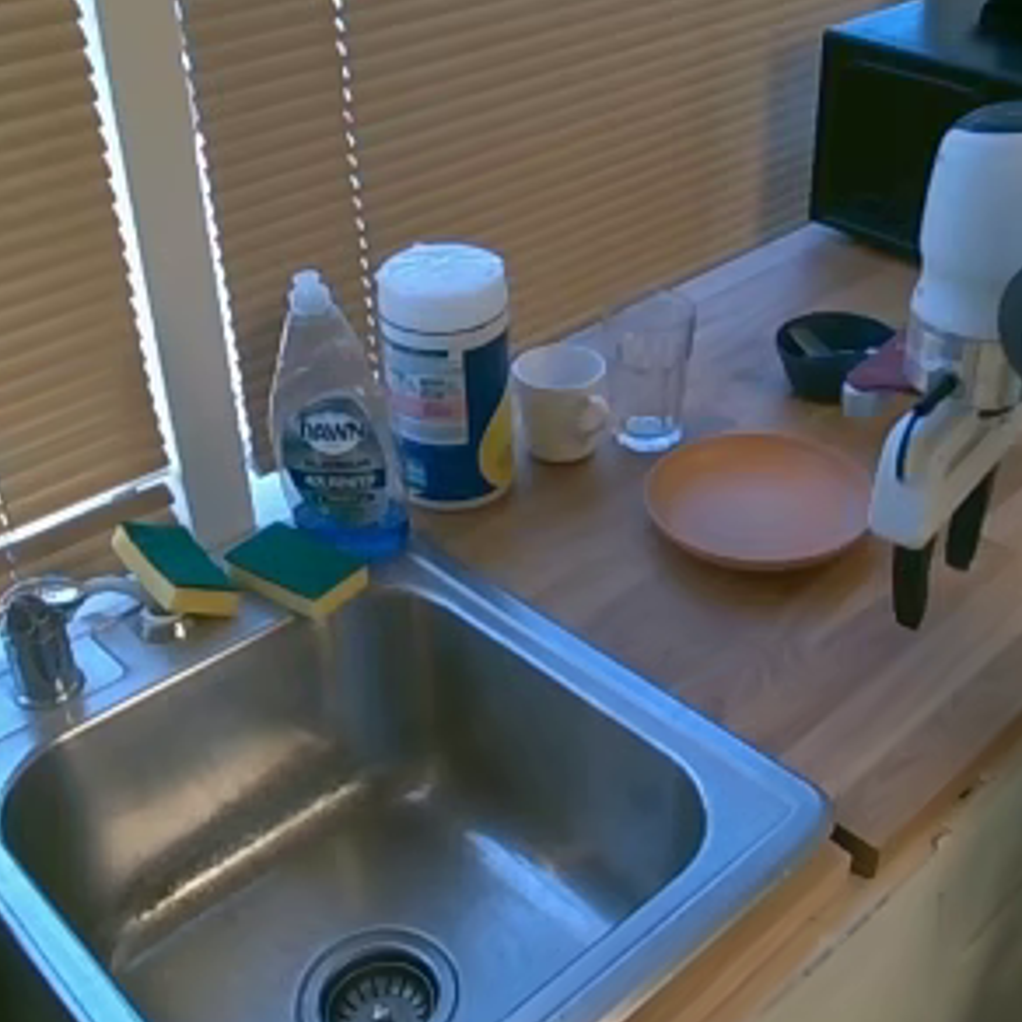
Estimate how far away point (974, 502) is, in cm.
99.1
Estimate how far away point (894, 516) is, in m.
0.86
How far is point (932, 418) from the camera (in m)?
0.86
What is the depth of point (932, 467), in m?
0.85
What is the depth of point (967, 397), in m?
0.87
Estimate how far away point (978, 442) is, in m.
0.91
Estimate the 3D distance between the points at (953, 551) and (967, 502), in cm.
4.4
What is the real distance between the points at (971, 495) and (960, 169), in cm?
27.2
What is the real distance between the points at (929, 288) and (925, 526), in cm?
14.7
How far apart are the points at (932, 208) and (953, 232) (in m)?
0.02
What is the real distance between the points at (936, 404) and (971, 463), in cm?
7.6
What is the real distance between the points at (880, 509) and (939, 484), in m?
0.04
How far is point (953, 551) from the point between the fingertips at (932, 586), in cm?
4.0
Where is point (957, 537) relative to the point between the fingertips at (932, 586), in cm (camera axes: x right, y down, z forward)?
2.3, -3.3, 1.9
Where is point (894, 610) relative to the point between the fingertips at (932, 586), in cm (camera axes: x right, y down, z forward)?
-3.5, 1.3, -3.2
